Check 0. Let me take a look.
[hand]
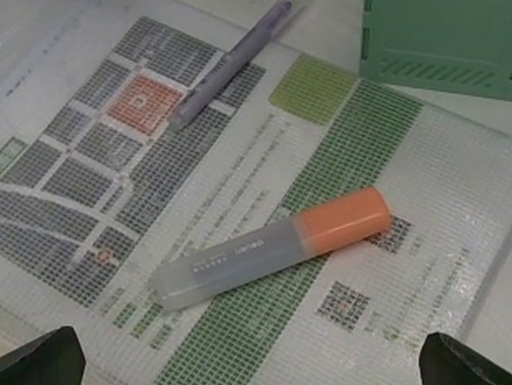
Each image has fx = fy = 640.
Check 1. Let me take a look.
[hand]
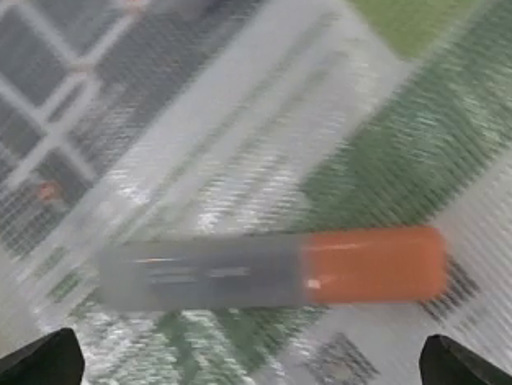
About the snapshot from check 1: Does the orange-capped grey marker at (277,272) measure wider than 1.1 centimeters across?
yes
